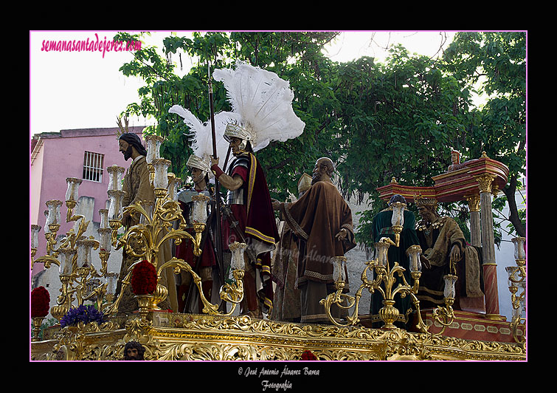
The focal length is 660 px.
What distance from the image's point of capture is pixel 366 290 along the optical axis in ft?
43.3

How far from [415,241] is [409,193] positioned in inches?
47.3

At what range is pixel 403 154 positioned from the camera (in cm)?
1355

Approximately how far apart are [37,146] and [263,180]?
16.5 feet

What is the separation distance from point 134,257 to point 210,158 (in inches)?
72.4

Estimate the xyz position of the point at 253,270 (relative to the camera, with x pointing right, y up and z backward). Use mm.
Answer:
(-329, -962, -8664)

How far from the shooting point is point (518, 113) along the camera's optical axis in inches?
550

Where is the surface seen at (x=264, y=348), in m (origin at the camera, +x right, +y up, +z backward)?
(-0.17, -1.79, -7.79)

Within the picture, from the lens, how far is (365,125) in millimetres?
13773

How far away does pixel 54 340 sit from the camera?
807 centimetres

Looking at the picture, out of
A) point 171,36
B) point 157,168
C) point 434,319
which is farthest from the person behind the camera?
point 171,36

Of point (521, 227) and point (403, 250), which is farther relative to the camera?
point (521, 227)

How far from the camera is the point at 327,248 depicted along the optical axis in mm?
9312

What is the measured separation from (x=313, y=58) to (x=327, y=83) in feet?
2.11

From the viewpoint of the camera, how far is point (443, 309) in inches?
368

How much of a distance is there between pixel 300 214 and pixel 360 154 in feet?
14.3

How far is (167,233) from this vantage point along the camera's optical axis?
808 cm

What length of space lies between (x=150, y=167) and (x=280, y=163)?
4.76m

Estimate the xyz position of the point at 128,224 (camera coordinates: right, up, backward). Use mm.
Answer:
(-1931, -357, -8523)

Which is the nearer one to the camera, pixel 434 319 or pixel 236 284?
pixel 236 284

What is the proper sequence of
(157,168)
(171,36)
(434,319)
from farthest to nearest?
(171,36)
(434,319)
(157,168)

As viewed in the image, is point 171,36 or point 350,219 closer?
point 350,219

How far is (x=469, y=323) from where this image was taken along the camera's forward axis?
9977 millimetres
